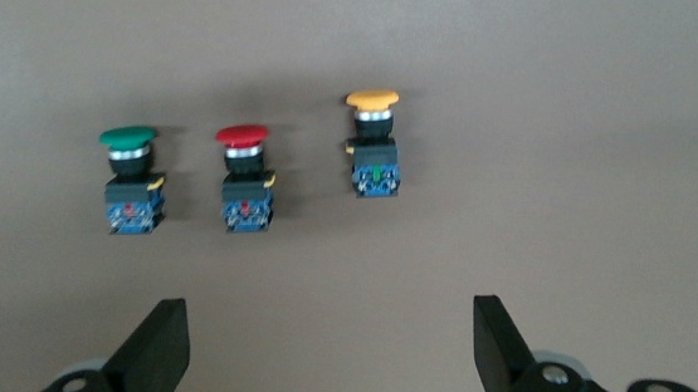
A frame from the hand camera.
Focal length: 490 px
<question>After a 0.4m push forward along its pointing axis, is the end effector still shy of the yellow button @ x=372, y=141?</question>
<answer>Nope.</answer>
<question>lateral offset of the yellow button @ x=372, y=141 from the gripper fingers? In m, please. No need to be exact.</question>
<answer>Right: 0.02m.</answer>
